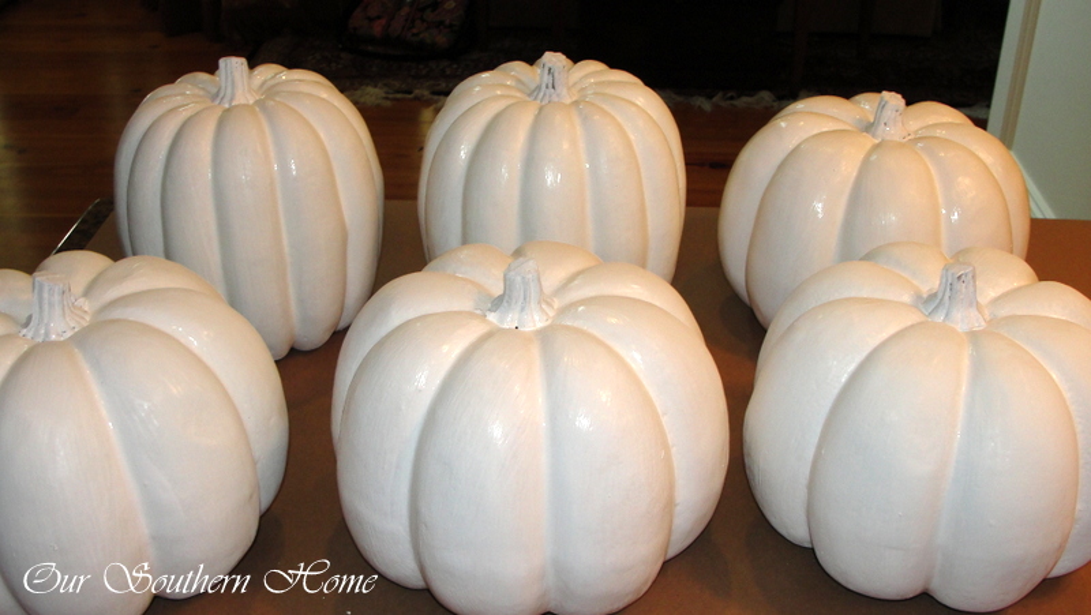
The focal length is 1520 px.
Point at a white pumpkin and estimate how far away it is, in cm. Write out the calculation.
Location: (862, 191)
Endpoints: (720, 218), (1015, 161)
Size in the image = √((1015 - 720)² + (218 - 161)²) = 300 px
Physical size ≈ 22.6 cm
Distance from the camera = focal length × physical size / size in the image = 1520 × 22.6 / 300 = 114.5 cm
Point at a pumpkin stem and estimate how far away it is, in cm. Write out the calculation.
Location: (521, 299)
Endpoints: (518, 327), (525, 258)
Size in the image = √((525 - 518)² + (327 - 258)²) = 69 px
Physical size ≈ 4.3 cm
Distance from the camera = focal length × physical size / size in the image = 1520 × 4.3 / 69 = 94.7 cm
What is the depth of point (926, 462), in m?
0.897
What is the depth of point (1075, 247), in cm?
135.2
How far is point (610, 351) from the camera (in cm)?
92.5
